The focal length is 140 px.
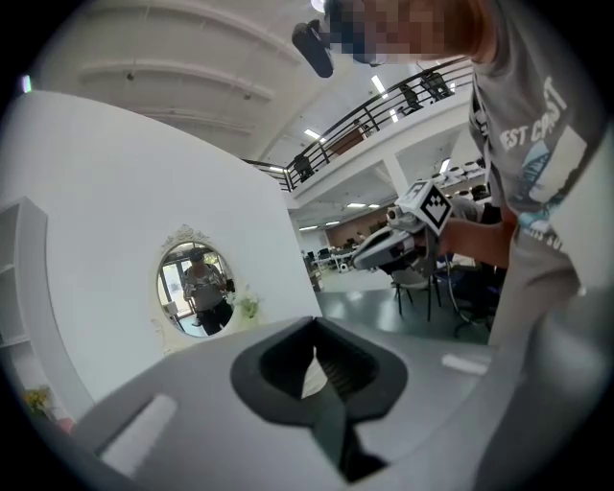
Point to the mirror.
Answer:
(195,287)

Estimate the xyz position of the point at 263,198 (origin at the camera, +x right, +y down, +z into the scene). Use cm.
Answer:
(-44.2, -44.2, 135.1)

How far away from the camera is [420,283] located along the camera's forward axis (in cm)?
145.2

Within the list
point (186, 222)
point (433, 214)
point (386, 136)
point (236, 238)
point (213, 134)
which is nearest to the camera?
point (433, 214)

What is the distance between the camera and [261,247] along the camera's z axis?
1.165m

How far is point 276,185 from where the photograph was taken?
1.567m

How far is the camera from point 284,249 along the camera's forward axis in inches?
53.53

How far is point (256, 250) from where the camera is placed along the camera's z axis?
3.669ft

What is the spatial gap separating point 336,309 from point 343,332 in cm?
293.9

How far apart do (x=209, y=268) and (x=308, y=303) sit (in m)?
0.932

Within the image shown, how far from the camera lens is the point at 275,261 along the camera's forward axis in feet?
4.049

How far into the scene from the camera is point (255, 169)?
1.382 m

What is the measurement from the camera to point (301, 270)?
1.441 meters

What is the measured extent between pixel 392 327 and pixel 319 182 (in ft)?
11.234

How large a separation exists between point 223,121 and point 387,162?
5.209 metres

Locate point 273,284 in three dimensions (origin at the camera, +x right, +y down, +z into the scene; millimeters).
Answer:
(-281, 330, 1138)

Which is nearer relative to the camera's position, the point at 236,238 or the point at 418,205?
the point at 418,205

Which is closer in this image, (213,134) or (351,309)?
(351,309)
